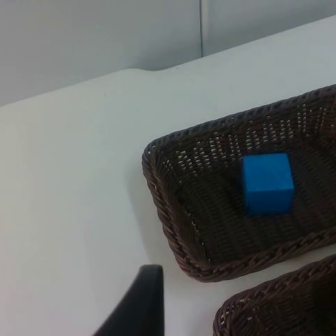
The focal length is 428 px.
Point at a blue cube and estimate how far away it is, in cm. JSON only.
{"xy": [267, 183], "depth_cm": 46.3}
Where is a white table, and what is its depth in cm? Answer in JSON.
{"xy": [41, 210], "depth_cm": 54.7}
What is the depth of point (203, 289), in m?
0.47
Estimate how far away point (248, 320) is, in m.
0.41
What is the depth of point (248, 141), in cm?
53.9
